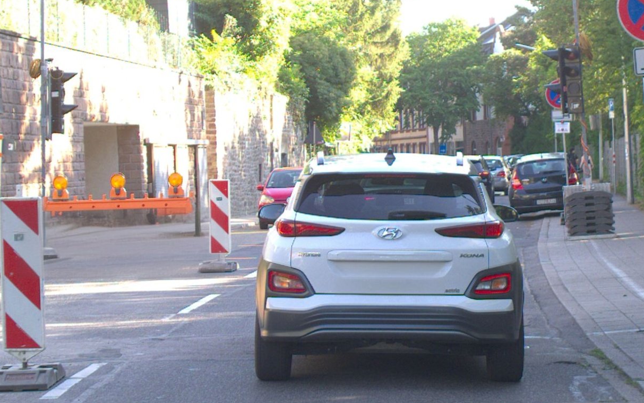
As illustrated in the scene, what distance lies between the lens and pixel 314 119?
217ft

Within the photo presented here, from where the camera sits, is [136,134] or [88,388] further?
[136,134]

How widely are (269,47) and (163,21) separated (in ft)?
25.5

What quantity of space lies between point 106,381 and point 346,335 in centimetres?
207

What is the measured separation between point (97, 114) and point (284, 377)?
25013 millimetres

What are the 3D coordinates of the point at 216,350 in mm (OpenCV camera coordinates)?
(-846, 1179, 14528)

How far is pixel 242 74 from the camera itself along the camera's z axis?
171 ft

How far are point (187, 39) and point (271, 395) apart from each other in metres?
40.2

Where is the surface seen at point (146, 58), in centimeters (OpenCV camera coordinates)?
(-392, -317, 4065)

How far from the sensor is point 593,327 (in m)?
15.9

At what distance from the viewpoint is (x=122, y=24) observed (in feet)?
140

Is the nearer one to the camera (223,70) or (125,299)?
(125,299)

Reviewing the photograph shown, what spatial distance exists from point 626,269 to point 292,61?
42.0 m

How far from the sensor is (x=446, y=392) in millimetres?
11768

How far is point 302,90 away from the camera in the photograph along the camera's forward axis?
64467 mm

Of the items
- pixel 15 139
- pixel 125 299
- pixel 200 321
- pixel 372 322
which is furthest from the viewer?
pixel 15 139

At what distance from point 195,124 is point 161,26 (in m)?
4.08

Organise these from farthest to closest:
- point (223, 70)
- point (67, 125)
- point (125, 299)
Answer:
point (223, 70) → point (67, 125) → point (125, 299)

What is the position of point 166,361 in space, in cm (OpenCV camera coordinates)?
(-117, 120, 1368)

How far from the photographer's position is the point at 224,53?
170 feet

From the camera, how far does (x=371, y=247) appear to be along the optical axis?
11.5 metres

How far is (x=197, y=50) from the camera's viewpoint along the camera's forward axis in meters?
51.6

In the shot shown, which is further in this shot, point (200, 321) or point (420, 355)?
point (200, 321)
